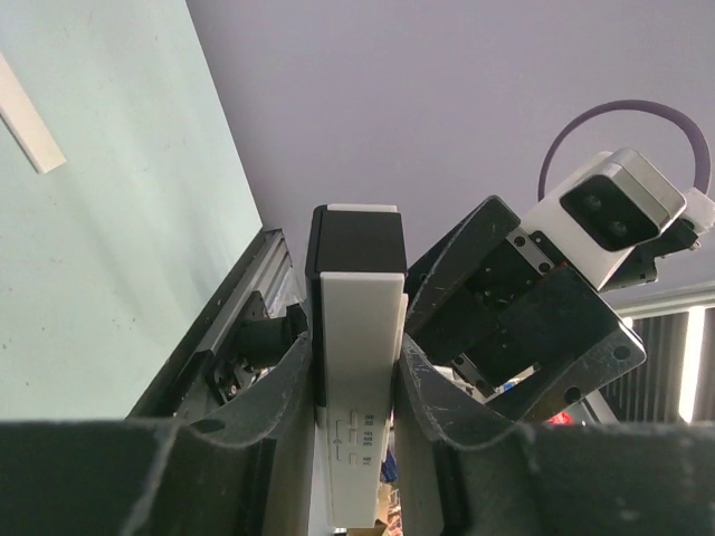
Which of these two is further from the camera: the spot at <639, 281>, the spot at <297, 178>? spot at <297, 178>
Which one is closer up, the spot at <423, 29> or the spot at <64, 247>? spot at <64, 247>
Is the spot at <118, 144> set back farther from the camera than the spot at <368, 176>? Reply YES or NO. NO
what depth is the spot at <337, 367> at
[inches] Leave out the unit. 4.5
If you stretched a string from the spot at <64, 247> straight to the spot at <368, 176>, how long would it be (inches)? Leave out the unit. 21.0
